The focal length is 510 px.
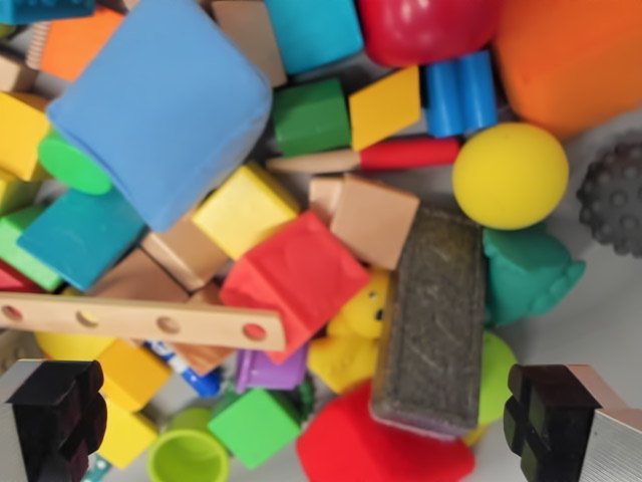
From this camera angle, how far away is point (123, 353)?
0.326m

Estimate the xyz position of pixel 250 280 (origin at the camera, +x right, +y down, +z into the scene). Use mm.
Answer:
(-41, 20, 265)

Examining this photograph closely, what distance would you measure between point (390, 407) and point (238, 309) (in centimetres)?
9.2

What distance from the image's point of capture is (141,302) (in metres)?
0.279

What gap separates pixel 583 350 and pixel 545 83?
0.169 metres

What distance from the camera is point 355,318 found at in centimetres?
31.1

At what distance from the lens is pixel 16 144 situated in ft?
0.942

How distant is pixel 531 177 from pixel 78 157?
0.789ft

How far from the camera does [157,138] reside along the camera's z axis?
244 mm

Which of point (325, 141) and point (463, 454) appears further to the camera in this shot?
point (463, 454)

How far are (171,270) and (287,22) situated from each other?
16.2cm

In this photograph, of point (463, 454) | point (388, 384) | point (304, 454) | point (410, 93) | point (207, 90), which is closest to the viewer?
point (207, 90)

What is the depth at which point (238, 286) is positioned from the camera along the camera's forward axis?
277 mm

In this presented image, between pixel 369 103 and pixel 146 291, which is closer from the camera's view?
pixel 369 103

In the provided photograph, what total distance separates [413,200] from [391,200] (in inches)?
0.49

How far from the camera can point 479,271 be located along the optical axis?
29.7 centimetres

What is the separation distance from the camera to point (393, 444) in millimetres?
295

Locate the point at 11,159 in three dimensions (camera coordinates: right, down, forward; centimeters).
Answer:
(-17.9, -4.7, 28.9)

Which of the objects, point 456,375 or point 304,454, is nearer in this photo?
point 456,375

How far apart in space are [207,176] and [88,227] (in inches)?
3.53

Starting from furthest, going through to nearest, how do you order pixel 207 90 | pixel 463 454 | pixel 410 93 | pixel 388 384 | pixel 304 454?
1. pixel 304 454
2. pixel 463 454
3. pixel 410 93
4. pixel 388 384
5. pixel 207 90

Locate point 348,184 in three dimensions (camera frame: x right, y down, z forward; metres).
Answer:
(0.011, -0.032, 0.282)

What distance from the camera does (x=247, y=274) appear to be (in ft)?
0.869
